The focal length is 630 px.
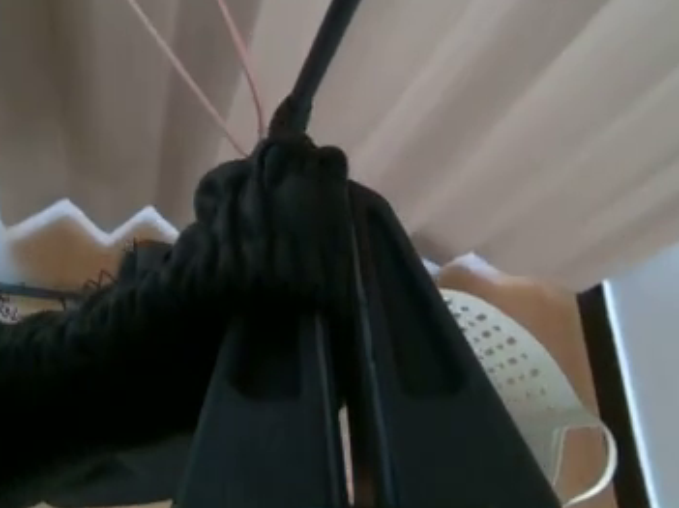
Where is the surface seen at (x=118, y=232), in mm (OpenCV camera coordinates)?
(-484, -46, 1349)

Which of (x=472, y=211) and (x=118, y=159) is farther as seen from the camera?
(x=472, y=211)

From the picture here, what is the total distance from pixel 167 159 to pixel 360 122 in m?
0.41

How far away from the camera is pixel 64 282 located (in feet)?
4.18

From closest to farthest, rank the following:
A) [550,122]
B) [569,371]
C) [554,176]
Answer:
[550,122], [554,176], [569,371]

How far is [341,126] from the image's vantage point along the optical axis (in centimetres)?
102.7

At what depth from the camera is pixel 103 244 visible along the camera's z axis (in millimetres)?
1333

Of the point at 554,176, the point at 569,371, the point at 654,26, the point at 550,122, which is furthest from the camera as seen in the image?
the point at 569,371

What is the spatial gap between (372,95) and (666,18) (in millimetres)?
385

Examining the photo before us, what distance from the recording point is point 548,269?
160.6 centimetres

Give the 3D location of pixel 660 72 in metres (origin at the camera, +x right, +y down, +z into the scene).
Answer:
(0.446, -0.255, 0.913)

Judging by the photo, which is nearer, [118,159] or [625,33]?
[625,33]

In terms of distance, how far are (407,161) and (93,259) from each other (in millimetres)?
691

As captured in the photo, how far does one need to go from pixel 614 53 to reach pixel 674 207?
0.56 meters

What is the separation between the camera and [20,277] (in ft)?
4.08

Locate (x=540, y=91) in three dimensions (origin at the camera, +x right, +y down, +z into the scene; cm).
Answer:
(28.7, -23.4, 92.8)

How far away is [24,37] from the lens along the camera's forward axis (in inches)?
33.09

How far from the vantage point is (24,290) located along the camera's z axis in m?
1.23

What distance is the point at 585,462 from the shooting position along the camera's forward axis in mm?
1543

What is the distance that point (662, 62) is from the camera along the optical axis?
891mm

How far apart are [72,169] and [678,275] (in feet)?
4.18

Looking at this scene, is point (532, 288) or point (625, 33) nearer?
point (625, 33)

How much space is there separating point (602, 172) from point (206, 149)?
2.320 ft
